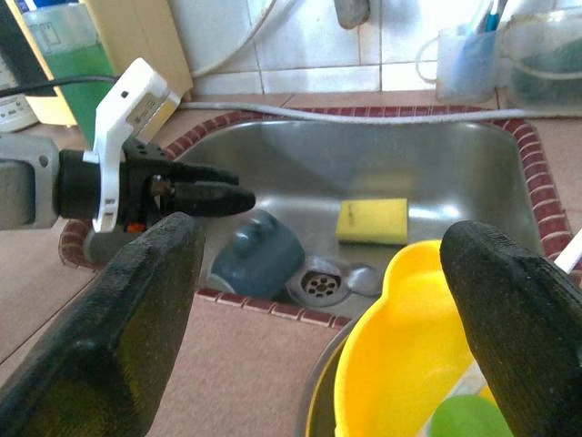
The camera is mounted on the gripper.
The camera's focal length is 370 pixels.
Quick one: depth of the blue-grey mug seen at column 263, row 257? 16.5 in
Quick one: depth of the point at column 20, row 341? 9.4 in
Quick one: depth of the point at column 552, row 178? 11.7 in
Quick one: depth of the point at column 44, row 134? 23.9 in
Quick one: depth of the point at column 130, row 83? 8.9 in
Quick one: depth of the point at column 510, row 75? 15.2 in
